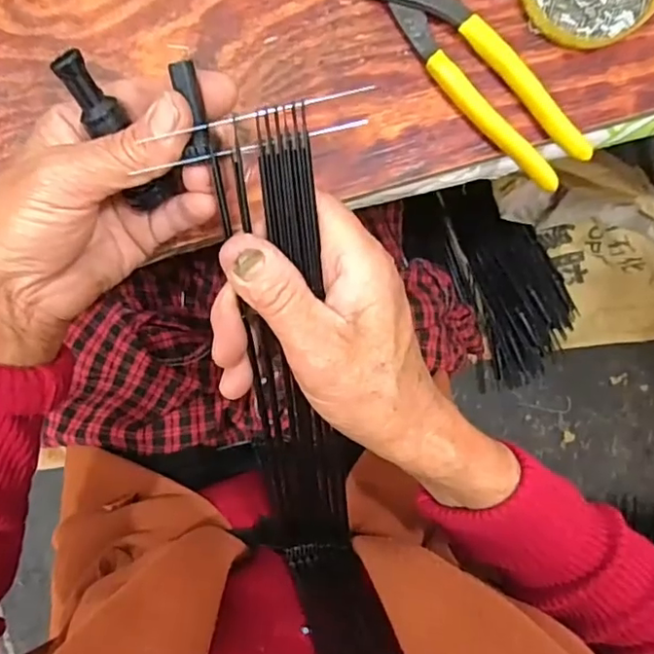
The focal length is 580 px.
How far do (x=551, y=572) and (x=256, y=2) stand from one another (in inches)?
14.13

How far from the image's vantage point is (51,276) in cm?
24.5

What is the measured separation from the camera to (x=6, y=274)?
0.769 feet

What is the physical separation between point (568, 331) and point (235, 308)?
1.001 meters

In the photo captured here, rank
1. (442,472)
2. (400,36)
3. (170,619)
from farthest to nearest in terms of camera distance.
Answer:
(400,36)
(442,472)
(170,619)

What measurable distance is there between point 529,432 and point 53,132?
3.545 ft

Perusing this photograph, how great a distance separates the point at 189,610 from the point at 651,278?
108.5 cm

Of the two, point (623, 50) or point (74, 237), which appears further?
point (623, 50)

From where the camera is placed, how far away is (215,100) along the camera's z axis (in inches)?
9.32

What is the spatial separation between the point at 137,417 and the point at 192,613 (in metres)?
0.316

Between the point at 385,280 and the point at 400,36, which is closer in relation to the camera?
the point at 385,280

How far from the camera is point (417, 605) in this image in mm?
232

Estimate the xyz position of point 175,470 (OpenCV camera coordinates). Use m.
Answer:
(-0.136, 0.130, 0.501)

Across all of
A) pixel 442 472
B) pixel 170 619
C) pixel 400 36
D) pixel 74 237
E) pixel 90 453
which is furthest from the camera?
pixel 90 453

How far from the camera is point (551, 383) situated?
3.749 feet

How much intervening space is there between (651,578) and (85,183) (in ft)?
1.046

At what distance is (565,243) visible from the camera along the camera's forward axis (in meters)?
1.144

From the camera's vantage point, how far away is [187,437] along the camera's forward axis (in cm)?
48.7

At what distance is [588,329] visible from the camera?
1.134 m

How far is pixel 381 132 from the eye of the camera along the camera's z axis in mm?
368

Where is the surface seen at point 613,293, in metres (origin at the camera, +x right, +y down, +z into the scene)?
(0.517, -0.055, 1.117)

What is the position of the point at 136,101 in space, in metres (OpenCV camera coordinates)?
(-0.082, -0.094, 0.249)

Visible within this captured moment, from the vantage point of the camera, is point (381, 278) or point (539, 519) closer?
point (381, 278)
